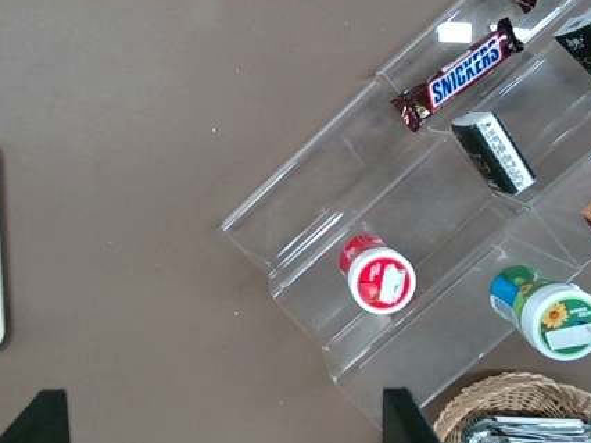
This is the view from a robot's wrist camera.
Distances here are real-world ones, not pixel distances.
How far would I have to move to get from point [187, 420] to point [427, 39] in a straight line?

About 49.2 centimeters.

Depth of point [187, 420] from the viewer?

About 63.4 centimeters.

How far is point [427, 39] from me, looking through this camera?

About 56.7 centimeters.

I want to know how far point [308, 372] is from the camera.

About 62.8 centimeters.

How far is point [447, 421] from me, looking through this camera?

About 61.9 centimeters.

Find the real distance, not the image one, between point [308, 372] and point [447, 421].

About 15.7 centimeters.

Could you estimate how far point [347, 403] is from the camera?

About 64.3 centimeters.

